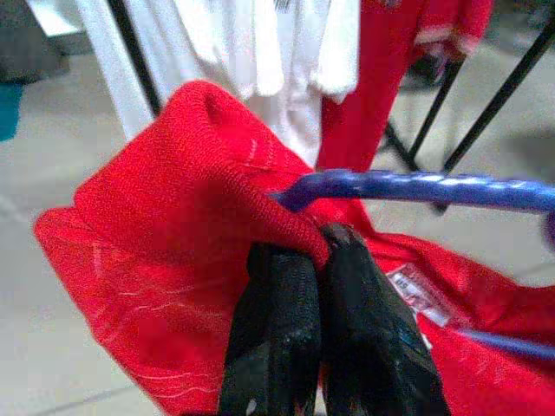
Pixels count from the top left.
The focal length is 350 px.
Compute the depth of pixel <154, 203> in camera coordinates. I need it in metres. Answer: 0.080 metres
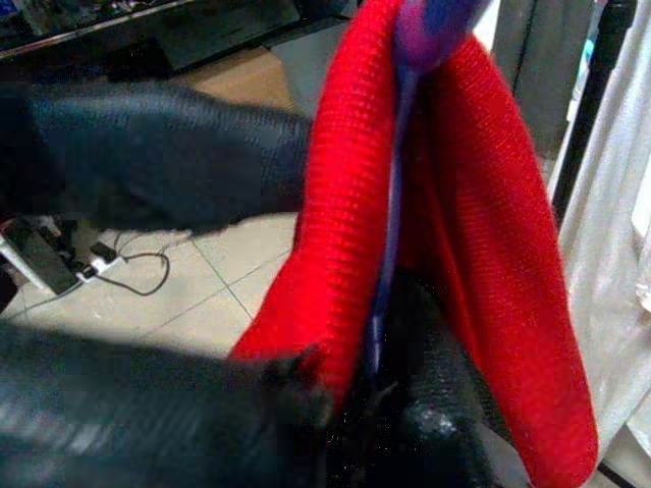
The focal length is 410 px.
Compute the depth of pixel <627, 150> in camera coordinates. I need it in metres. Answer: 0.468 metres
